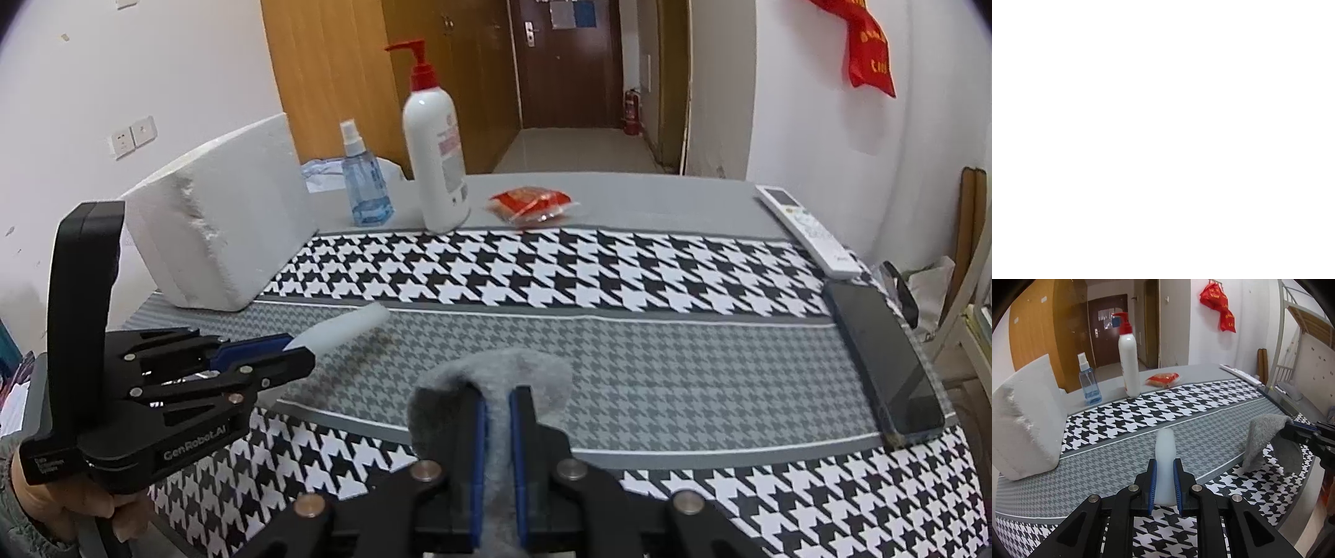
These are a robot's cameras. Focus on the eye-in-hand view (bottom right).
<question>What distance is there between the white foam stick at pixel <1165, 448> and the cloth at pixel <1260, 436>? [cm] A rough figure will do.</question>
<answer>11 cm</answer>
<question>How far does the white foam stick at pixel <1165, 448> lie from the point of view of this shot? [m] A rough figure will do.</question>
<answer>0.14 m</answer>
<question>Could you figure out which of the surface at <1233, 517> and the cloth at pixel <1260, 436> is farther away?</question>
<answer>The cloth at pixel <1260, 436></answer>
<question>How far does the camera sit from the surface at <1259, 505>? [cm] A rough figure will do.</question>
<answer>12 cm</answer>
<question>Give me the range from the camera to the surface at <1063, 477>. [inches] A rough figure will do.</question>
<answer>6 in</answer>
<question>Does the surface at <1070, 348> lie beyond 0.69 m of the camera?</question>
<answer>Yes</answer>
